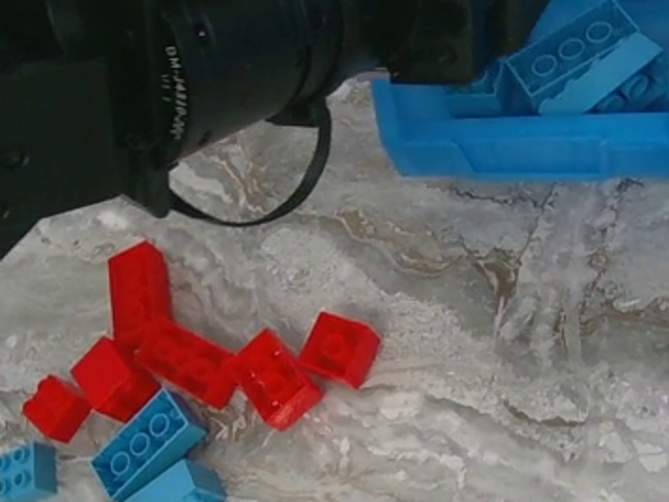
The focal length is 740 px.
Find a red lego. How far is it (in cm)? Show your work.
Pixel: (339, 352)
Opposite edges: (309, 336), (372, 361)
Size in the image = √((372 − 309)² + (361 − 336)²) = 68 px
Physical size ≈ 3.6 cm
Distance from the camera = focal length × physical size ÷ size in the image = 740 × 3.6 ÷ 68 = 39.2 cm
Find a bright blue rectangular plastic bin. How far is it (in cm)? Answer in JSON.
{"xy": [512, 147], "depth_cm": 35.8}
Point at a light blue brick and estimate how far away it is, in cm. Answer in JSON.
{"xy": [156, 439], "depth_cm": 42.6}
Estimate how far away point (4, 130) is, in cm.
15.7
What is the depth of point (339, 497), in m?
0.384
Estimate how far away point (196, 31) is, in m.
0.180
